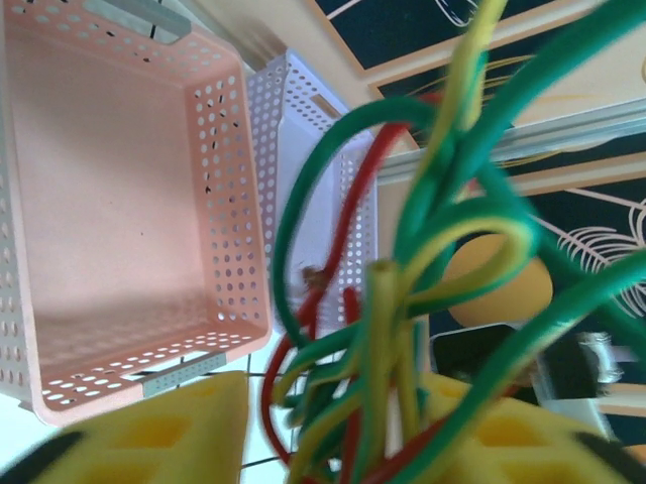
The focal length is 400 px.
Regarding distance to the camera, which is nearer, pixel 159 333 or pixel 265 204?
pixel 159 333

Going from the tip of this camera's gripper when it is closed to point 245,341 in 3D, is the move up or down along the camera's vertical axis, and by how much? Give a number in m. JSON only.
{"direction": "down", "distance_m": 0.055}

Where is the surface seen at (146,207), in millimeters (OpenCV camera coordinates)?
(-166, -35, 379)

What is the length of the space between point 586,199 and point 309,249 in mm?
464

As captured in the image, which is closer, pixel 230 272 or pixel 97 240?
pixel 97 240

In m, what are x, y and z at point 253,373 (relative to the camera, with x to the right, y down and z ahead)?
(-0.081, 0.157, 0.483)

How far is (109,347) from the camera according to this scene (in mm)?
333

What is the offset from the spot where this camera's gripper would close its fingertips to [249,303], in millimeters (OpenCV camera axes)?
(-72, 24, 305)

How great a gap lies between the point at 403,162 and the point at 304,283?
1.256 ft

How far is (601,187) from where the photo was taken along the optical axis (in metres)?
0.644

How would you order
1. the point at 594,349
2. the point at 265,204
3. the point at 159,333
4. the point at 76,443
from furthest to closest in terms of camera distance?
the point at 265,204, the point at 159,333, the point at 594,349, the point at 76,443

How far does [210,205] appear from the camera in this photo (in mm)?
422

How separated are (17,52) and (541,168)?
0.738 m

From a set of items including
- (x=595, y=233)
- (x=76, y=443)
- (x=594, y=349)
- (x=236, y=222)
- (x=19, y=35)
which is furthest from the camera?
(x=595, y=233)

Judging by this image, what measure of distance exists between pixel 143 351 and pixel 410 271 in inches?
13.28

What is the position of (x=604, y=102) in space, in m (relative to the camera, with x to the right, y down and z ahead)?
(0.452, -0.227, 0.631)

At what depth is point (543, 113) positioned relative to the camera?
2.191 ft

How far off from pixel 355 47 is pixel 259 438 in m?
0.527

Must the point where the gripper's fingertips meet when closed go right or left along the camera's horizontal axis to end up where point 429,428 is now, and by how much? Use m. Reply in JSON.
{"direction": "right", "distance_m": 0.017}

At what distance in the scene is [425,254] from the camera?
0.070 metres

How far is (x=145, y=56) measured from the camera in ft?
1.203

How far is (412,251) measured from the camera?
2.80 inches

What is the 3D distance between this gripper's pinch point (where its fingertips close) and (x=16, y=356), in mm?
235

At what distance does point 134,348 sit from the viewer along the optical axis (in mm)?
351

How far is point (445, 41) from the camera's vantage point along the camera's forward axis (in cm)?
53.3

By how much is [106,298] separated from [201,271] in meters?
0.106
